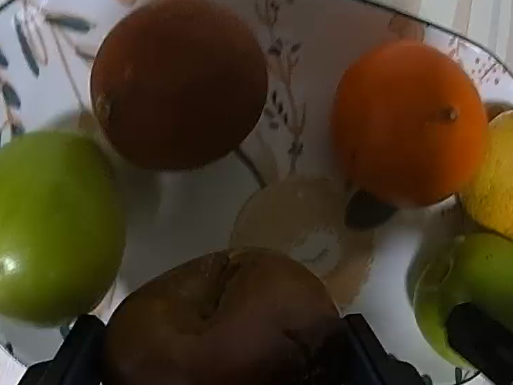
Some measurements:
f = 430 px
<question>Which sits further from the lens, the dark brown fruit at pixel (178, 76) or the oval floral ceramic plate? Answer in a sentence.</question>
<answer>The oval floral ceramic plate is further.</answer>
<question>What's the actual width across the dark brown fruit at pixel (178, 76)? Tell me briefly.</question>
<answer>Something like 5.0 cm.</answer>
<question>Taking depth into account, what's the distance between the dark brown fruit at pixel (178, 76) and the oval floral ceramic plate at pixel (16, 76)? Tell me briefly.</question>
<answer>Somewhere around 7.1 cm.</answer>
